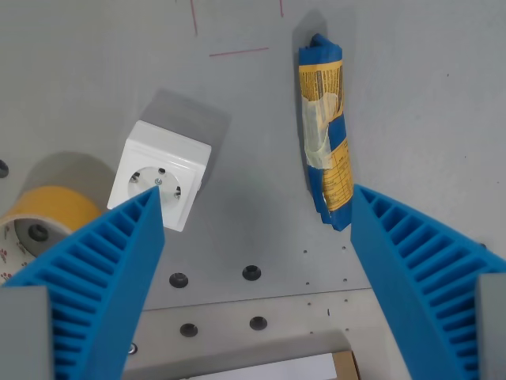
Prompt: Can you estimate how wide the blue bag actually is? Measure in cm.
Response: 3.5 centimeters.

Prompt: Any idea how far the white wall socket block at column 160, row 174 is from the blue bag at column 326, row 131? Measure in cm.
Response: 13.2 centimeters.

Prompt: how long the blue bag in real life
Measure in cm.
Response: 15.5 centimeters.

